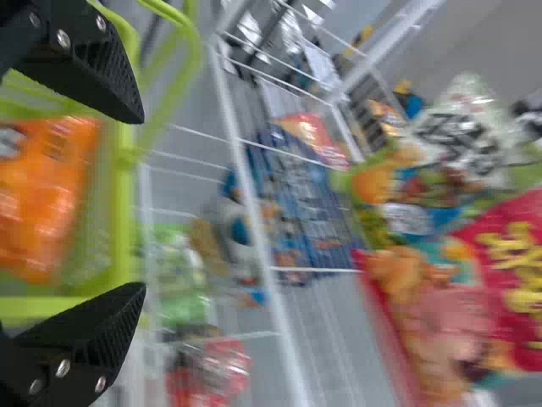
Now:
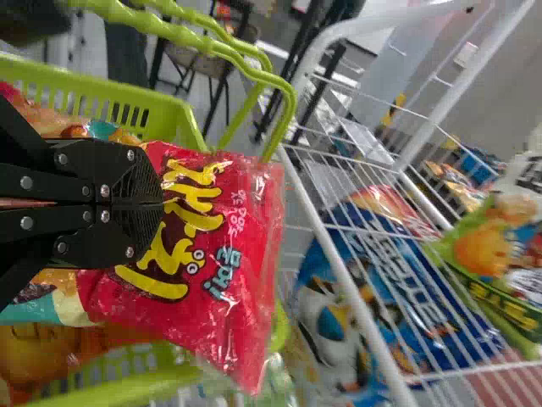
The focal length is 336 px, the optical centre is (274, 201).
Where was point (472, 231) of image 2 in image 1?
[372, 167]
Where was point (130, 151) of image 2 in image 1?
moved
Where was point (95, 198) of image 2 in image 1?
moved
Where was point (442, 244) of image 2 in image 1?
[349, 174]
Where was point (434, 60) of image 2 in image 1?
out of view
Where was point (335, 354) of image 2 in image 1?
[241, 255]
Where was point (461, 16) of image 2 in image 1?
out of view
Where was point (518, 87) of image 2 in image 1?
[473, 43]
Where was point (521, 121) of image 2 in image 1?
hidden
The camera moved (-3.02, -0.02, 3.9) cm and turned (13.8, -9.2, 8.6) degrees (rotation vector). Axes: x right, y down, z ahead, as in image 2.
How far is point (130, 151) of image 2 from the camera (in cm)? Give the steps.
Same point in image 1: it moved, so can't triangulate
Estimated depth: about 14.3 cm
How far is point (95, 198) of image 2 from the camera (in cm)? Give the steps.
Same point in image 1: it moved, so can't triangulate
Estimated depth: about 12.5 cm
